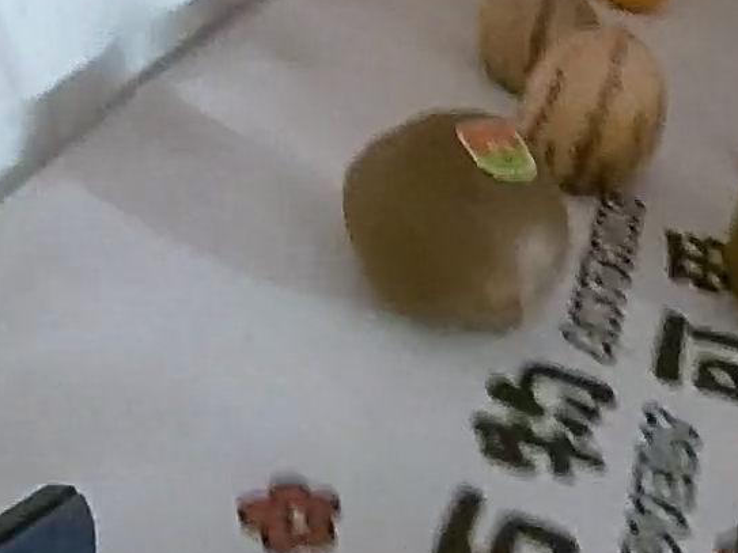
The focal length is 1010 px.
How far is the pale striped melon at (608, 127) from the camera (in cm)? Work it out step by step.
Real size ~ 4.9 cm
Edge pixels: (555, 46), (638, 171)
Size in pixels = sqrt((638 - 555)**2 + (171 - 46)**2) = 150 px
Distance from the camera = focal length * real size / size in pixels = 1010 * 4.9 / 150 = 33.0 cm
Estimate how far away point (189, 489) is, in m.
0.214
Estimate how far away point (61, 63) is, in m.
0.268
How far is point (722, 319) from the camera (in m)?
0.297
